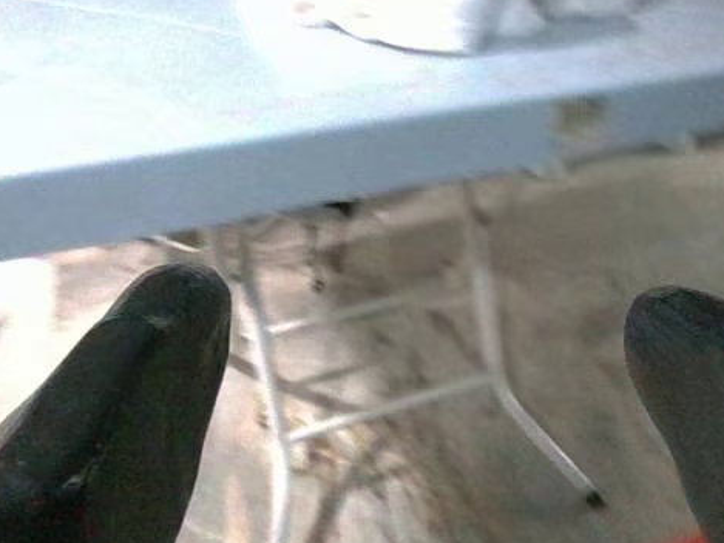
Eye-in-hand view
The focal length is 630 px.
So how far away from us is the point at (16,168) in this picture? 277 millimeters
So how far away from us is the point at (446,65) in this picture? 367 millimeters
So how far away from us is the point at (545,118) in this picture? 330 millimeters
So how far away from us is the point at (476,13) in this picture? 373 millimeters
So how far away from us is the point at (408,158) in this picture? 316 millimeters
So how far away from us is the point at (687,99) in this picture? 353 millimeters
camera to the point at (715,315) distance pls 81 millimeters
